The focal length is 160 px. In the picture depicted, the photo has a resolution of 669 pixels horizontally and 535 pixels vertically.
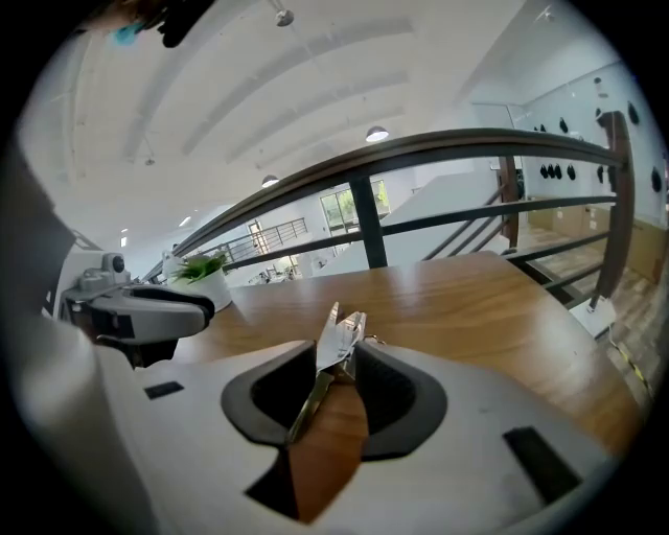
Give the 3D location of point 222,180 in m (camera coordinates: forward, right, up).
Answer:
(4.339, -3.839, 2.910)

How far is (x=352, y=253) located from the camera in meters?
2.134

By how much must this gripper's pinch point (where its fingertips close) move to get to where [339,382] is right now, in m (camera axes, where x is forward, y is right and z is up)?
(0.024, 0.011, -0.059)

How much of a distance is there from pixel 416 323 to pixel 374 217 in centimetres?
34.1

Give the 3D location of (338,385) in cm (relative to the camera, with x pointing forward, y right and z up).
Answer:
(13.1, 0.4, -11.6)

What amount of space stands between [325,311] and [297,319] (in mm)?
52

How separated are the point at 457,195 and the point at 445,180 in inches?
9.35

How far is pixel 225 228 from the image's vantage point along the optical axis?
24.19 inches

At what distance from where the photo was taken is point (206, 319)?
0.115 m

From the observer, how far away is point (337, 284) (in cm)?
34.6

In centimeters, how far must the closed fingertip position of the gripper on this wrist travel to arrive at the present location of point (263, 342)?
17.2

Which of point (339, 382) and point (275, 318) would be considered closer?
point (339, 382)

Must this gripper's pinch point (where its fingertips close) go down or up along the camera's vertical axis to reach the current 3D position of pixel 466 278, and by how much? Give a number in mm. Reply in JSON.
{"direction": "up", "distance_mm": 31}

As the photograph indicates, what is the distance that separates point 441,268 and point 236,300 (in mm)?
527

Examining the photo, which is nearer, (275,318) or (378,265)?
(275,318)

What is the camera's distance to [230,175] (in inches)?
176.02

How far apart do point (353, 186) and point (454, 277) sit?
0.348 metres

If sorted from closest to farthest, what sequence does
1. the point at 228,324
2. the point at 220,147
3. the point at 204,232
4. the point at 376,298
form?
1. the point at 376,298
2. the point at 228,324
3. the point at 204,232
4. the point at 220,147

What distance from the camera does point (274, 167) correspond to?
5.353 meters

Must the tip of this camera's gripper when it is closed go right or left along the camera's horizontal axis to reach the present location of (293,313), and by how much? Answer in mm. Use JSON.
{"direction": "left", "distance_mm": 71}

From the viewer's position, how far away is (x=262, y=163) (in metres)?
4.896

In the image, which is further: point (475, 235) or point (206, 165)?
point (206, 165)

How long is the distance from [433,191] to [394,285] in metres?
1.950

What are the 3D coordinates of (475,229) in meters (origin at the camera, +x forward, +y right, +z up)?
(1.561, 1.753, 0.449)

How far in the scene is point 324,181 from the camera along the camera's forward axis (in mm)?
434

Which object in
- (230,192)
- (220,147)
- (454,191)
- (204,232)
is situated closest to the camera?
(204,232)

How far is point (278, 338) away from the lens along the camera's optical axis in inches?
8.91
